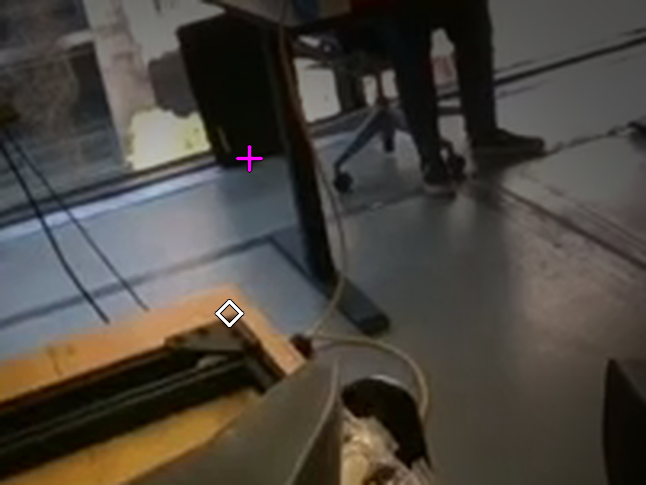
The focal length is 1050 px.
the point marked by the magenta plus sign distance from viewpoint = 361 centimeters
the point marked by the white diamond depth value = 85 centimeters
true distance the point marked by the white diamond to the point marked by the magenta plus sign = 278 centimeters
